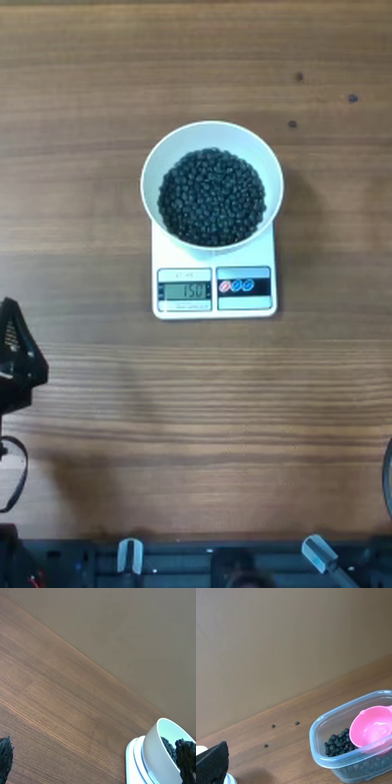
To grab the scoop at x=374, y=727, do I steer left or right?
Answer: Right.
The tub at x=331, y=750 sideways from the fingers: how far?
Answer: Right: 0.5 inches.
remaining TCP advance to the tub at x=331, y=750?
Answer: About 6.6 inches.
